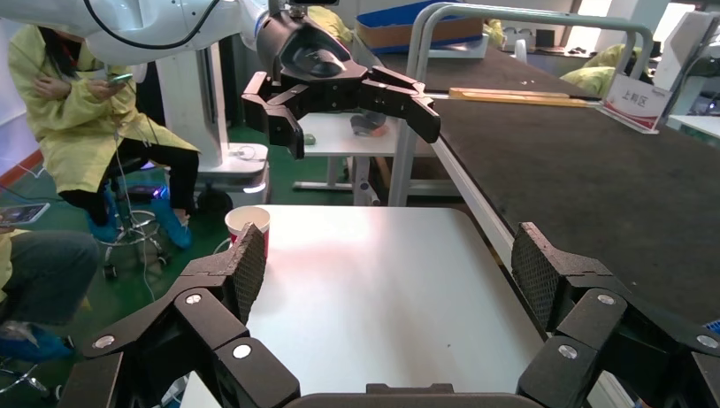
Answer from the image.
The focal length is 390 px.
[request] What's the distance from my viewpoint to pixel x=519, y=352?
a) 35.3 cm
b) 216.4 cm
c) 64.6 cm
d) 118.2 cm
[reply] c
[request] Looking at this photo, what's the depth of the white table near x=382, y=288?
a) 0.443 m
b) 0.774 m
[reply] b
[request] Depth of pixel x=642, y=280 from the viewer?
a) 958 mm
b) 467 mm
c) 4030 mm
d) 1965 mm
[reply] b
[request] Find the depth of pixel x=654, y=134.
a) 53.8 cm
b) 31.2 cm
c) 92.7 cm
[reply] c
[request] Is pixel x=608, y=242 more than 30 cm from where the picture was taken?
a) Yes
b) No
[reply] a
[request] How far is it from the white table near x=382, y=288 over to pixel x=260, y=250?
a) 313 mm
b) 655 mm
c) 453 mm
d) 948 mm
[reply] b
